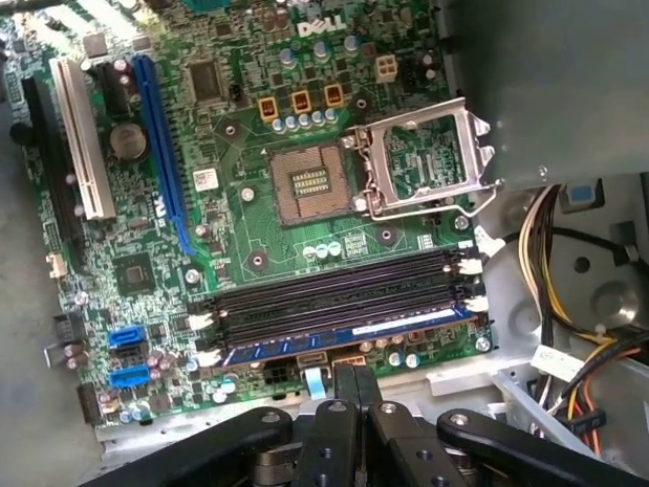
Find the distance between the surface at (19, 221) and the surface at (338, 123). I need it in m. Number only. 0.186
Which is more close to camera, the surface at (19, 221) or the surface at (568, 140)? surface at (568, 140)
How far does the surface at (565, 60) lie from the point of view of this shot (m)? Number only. 0.142
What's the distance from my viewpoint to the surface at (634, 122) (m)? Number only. 0.117
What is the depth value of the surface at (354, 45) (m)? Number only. 0.224
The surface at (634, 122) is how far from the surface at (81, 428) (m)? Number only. 0.301
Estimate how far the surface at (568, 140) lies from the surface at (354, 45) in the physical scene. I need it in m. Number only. 0.126
